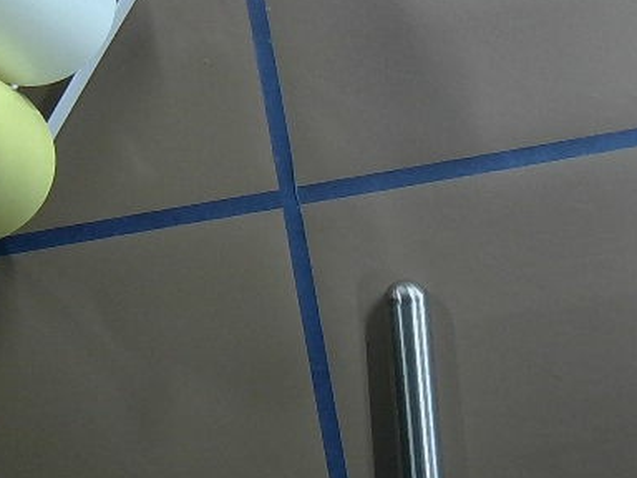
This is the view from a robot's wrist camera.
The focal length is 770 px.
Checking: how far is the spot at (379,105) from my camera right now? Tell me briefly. About 16.2 inches from the camera.
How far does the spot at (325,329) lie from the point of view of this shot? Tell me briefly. Close to 16.3 inches.
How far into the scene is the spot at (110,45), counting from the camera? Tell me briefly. About 16.6 inches.
